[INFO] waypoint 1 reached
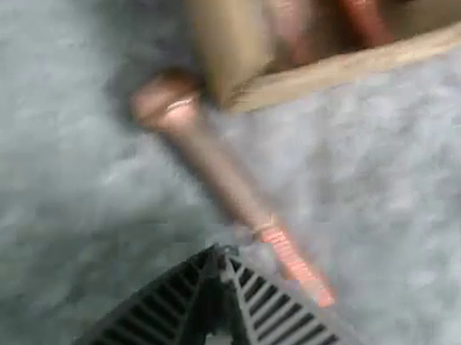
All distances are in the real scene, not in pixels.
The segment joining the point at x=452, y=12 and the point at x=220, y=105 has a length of 7.7 centimetres.
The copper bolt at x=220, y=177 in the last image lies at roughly 14.2 centimetres from the camera.
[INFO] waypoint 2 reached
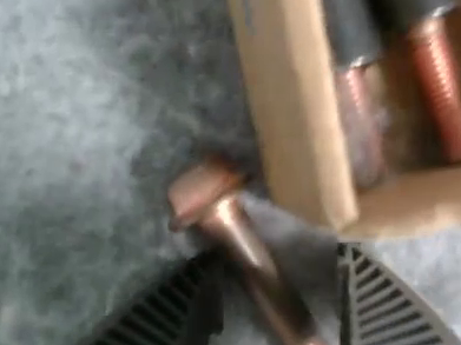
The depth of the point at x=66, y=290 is 11.7 centimetres.
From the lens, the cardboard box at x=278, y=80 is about 8.9 centimetres away.
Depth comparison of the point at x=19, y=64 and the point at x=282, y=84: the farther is the point at x=19, y=64.
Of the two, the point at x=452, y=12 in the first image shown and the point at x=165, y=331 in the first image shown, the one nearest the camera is the point at x=165, y=331 in the first image shown.
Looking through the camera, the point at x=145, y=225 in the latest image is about 12.0 centimetres away.
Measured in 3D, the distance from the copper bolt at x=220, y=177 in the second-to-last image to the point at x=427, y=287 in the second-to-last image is 6.8 centimetres.
